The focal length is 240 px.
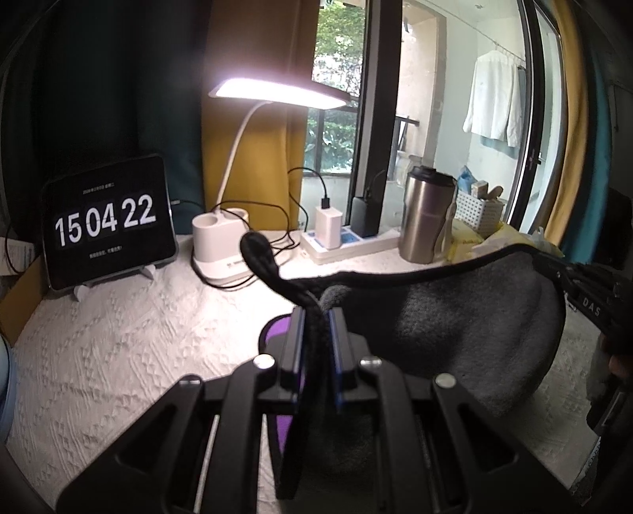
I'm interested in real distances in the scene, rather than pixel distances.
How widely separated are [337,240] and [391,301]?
230 millimetres

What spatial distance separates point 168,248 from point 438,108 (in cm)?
242.9

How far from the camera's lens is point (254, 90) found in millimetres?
171

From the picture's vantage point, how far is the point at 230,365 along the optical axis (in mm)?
212

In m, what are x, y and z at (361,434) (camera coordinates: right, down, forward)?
(0.024, 0.091, 0.098)

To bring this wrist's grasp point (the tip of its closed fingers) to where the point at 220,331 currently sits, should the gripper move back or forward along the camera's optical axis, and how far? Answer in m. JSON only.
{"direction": "forward", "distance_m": 0.119}

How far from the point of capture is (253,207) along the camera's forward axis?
390mm

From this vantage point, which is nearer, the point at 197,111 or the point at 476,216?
the point at 197,111

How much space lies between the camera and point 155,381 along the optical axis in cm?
17.5

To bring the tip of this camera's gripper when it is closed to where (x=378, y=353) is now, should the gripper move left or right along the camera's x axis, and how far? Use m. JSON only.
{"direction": "right", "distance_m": 0.038}

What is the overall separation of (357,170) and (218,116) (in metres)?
0.374

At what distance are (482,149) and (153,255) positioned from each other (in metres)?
2.405

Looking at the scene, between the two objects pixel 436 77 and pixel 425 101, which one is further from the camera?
pixel 425 101

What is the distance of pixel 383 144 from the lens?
0.514 metres

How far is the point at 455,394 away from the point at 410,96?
2693mm

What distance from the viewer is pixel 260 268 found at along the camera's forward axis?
5.34 inches

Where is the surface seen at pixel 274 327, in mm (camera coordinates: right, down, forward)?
(-45, 80, 262)

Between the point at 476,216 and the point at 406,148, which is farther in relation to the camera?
the point at 406,148

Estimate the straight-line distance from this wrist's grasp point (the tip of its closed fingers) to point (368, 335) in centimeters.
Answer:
3.8

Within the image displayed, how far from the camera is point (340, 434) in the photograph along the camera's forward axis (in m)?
0.094

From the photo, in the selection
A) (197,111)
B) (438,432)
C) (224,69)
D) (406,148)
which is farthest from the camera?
(406,148)

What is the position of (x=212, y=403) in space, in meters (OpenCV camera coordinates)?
(-0.034, 0.049, 0.064)

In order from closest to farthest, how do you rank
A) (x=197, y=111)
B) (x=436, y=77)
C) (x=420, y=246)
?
(x=197, y=111) → (x=420, y=246) → (x=436, y=77)

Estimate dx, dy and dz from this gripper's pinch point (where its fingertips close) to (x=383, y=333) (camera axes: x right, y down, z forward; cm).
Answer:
(4.4, 1.4, 1.4)

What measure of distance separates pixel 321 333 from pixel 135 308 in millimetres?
278

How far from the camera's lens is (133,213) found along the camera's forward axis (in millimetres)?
298

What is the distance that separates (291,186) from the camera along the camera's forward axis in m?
0.399
